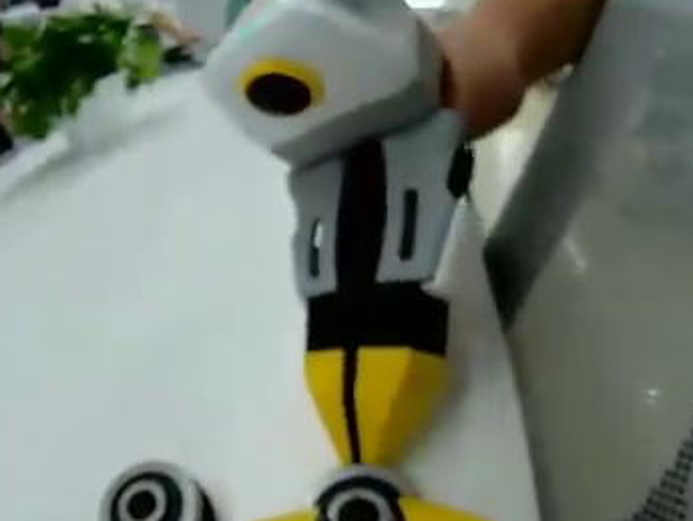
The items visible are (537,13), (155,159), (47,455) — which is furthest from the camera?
(155,159)

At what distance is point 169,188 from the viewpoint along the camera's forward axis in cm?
42.1

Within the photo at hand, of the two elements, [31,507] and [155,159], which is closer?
[31,507]

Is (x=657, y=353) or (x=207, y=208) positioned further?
(x=207, y=208)

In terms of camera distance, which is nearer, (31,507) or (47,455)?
(31,507)

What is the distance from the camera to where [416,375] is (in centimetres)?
13.4

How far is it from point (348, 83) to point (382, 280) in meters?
0.067

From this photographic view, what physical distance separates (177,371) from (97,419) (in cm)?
5.0

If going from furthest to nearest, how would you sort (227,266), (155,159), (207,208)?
(155,159), (207,208), (227,266)

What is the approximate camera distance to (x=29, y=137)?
61.0cm

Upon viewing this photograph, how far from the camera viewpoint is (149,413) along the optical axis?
0.178 m

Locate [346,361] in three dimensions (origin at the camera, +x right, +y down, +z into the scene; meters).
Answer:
(0.000, 0.035, 0.147)

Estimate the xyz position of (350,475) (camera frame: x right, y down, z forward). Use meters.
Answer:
(0.001, 0.069, 0.126)

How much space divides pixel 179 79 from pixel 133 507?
1.577 m

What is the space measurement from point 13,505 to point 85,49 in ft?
2.280

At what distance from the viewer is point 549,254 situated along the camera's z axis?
0.234m

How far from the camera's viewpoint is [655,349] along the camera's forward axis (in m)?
0.147

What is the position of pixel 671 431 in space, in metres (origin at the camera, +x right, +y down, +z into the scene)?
(0.132, 0.064, 0.125)

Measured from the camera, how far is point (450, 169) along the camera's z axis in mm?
140

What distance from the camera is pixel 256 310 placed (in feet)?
0.763

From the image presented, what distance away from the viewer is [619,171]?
0.607 feet

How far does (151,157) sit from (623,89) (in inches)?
21.53

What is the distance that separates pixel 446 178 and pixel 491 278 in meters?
0.155
